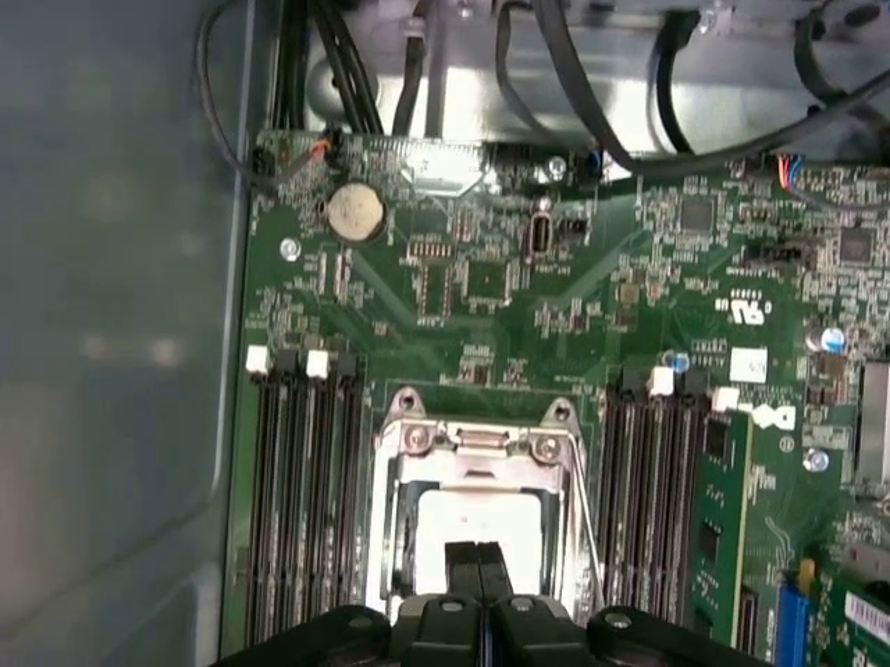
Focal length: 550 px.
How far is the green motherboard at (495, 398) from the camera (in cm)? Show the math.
Real span ≈ 22.4 cm
Edge pixels: (237, 394), (859, 406)
Apparent span = √((859 - 237)² + (406 - 394)²) = 622 px
Distance from the camera = focal length × real span / apparent span = 550 × 22.4 / 622 = 19.8 cm
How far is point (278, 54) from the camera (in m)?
0.216
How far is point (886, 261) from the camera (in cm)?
19.7
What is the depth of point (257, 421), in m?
0.199
